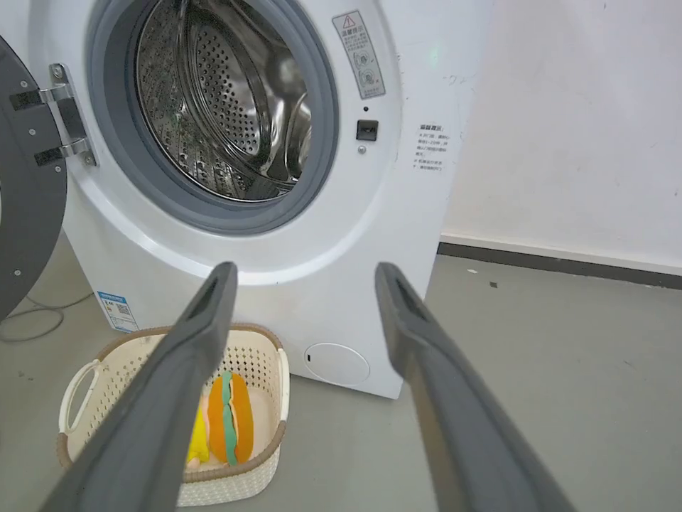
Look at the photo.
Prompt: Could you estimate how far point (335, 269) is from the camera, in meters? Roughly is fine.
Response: 0.48m.

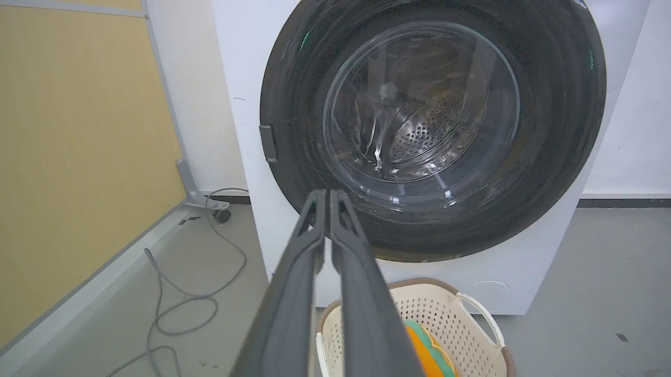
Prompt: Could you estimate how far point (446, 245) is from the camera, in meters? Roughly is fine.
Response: 0.46m.

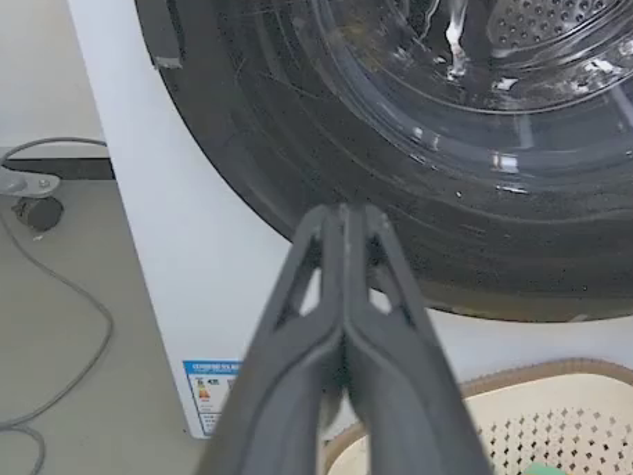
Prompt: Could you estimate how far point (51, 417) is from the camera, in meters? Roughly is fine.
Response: 0.80m.

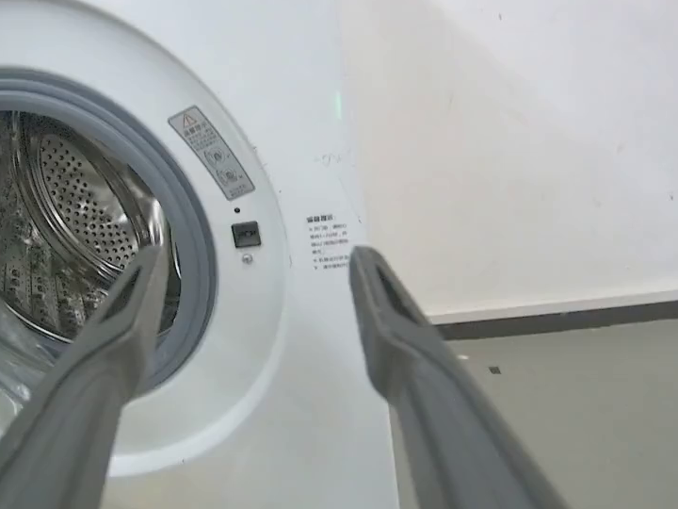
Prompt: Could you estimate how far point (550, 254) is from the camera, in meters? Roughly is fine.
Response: 0.94m.

